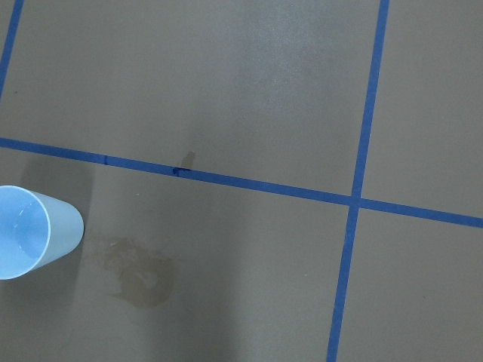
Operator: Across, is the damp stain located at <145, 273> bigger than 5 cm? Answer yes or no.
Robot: Yes
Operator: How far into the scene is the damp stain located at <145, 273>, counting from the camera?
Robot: About 36.2 cm
